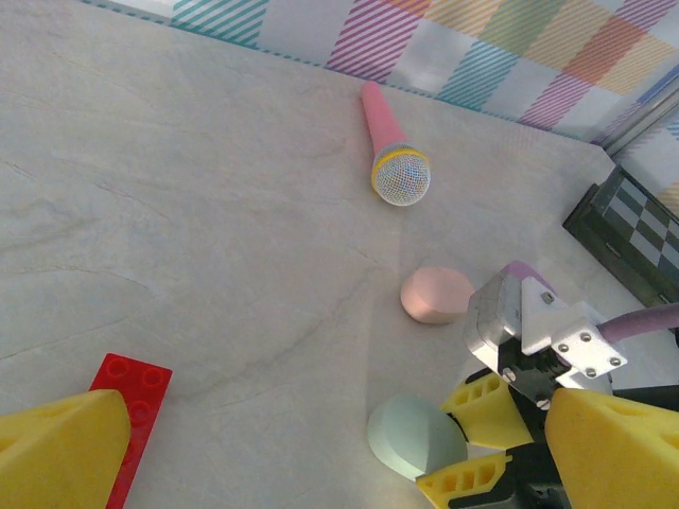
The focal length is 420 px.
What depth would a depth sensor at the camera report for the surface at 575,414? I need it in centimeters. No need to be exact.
9 centimeters
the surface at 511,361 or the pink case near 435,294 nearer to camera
the surface at 511,361
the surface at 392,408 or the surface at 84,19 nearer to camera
the surface at 392,408
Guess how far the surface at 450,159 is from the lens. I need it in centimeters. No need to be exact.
48 centimeters
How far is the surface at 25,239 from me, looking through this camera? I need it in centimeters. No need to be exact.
23 centimeters
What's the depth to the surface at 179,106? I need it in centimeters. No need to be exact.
34 centimeters
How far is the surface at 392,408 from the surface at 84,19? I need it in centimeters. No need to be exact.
39 centimeters
